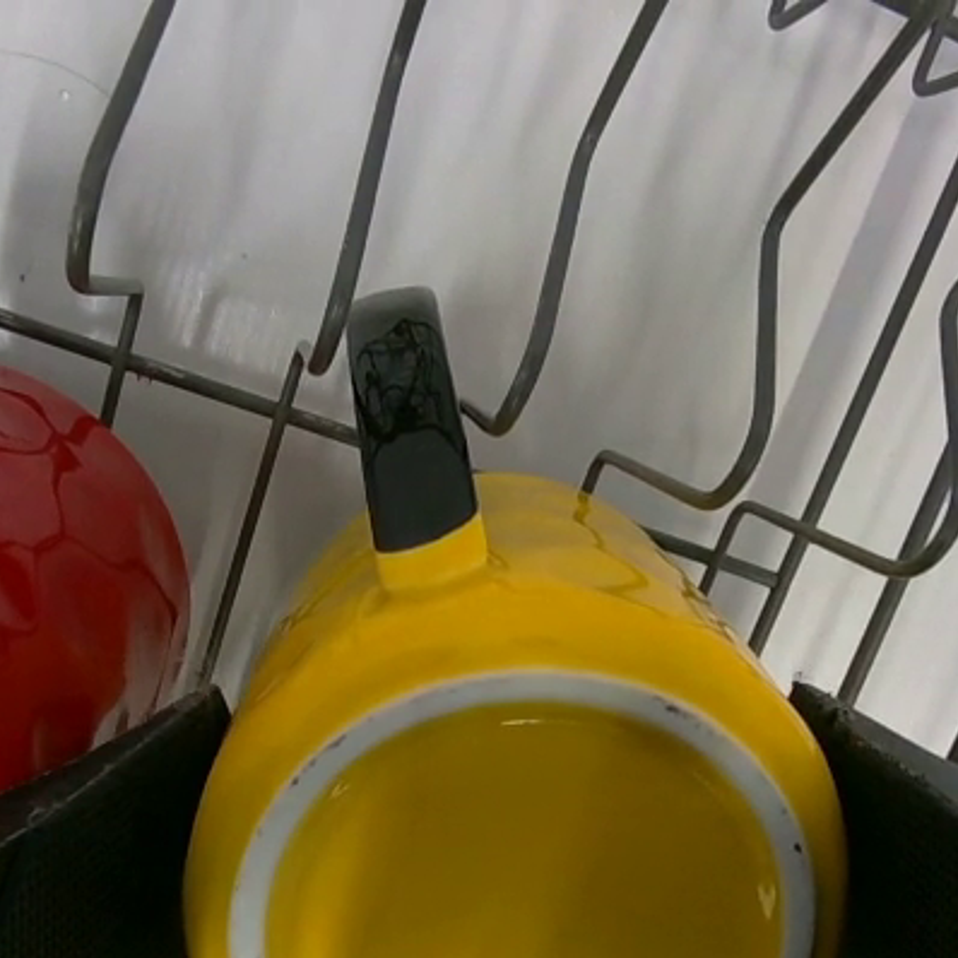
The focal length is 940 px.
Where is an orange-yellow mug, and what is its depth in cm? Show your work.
Pixel: (521, 915)
Opposite edges: (233, 713), (841, 813)
Size in the image = √((841 − 233)² + (813 − 713)²) = 616 px
Physical size ≈ 7.1 cm
Distance = focal length × physical size ÷ size in the image = 940 × 7.1 ÷ 616 = 10.8 cm
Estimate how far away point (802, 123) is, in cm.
19.4
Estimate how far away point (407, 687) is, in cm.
9.9
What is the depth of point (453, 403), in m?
0.121
